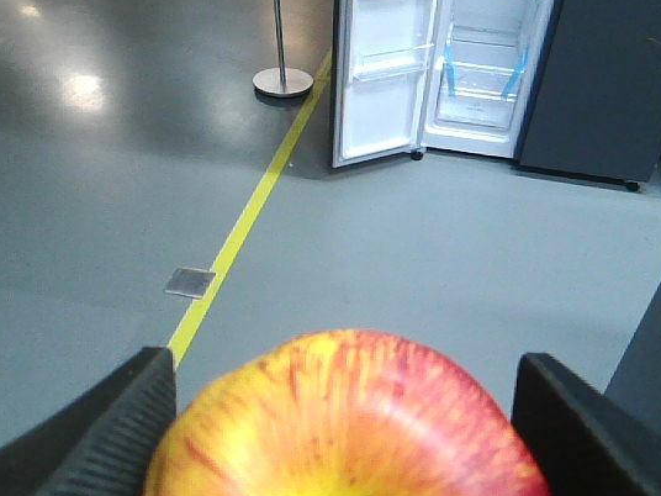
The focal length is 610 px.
(1) How much further away from here is pixel (264,299) than pixel (377,373)? Roughly is fine. Spell it out.
Solution: one hundred sixty-seven centimetres
(2) How far does the apple near (348,467) lie from the point of view of this shot? Roughly is fine. Spell it out.
Solution: nine centimetres
(3) Could you figure out which of pixel (15,106) and pixel (560,181) is farther away?
Solution: pixel (15,106)
(4) How far does the camera sit from pixel (204,181)? Roughly is fine. Spell it out.
Solution: two hundred twenty-two centimetres
(5) Checking: how far is pixel (157,152) from my camera right now? Roughly is fine. Spell it out.
Solution: two hundred thirty-seven centimetres
